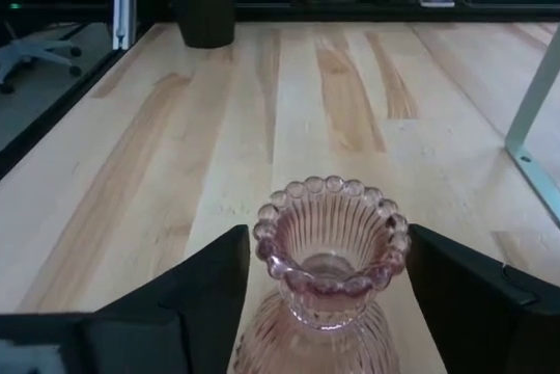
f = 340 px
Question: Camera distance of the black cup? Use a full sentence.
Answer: The range from the camera to the black cup is 39.8 centimeters.

